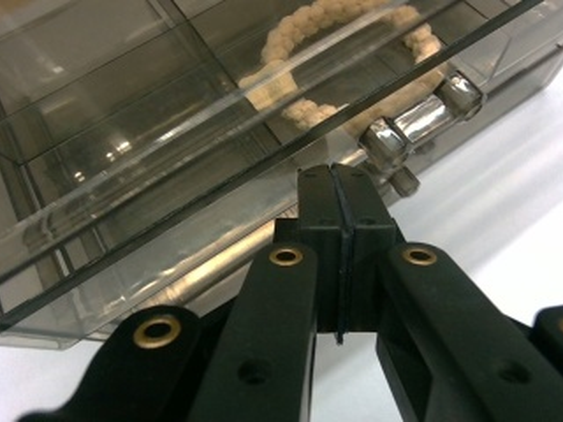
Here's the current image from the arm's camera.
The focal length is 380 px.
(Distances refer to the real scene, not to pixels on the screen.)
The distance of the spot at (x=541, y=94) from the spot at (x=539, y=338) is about 18.7 cm.
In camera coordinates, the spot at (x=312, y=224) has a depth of 8.3 cm.
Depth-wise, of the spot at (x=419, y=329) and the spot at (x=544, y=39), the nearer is the spot at (x=419, y=329).
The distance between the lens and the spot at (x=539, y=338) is 5.9 cm.
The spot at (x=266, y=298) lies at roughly 6.6 cm from the camera.
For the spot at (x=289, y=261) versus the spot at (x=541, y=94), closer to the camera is the spot at (x=289, y=261).
